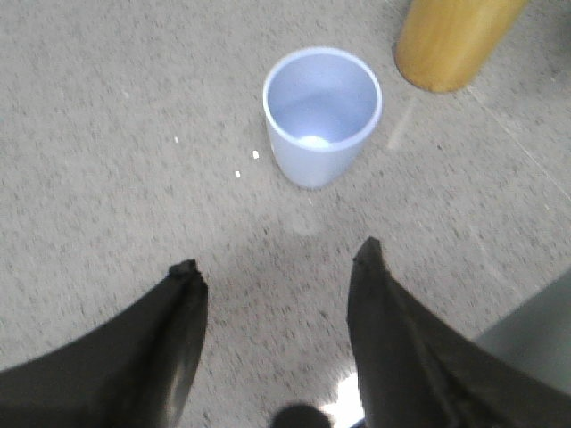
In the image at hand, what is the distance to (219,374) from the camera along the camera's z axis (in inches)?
12.74

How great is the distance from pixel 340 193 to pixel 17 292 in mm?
269

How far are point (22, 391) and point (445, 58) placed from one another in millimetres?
381

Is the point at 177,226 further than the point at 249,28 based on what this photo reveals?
No

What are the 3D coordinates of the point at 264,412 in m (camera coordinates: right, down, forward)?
(-0.016, 0.156, 0.315)

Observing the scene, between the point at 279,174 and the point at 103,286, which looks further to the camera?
the point at 279,174

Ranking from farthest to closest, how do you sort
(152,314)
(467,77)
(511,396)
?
1. (467,77)
2. (152,314)
3. (511,396)

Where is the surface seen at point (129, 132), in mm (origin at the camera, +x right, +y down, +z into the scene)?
(-141, -56, 396)

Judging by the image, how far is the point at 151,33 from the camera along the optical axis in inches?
17.20

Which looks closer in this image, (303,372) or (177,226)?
(303,372)

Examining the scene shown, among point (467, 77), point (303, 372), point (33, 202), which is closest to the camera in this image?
point (303, 372)

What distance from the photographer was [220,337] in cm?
33.3

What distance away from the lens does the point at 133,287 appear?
346 mm

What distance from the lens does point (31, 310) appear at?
0.34 meters

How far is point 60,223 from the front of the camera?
0.36 metres

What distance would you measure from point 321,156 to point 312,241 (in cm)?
10.0

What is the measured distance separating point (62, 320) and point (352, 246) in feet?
0.77

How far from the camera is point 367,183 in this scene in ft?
1.25

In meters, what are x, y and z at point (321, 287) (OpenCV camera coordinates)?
(0.028, 0.074, 0.347)

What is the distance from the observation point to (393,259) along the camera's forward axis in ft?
1.17

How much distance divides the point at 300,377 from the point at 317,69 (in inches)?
8.83

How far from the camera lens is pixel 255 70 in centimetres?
42.2

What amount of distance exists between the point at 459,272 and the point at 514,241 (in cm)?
5.5
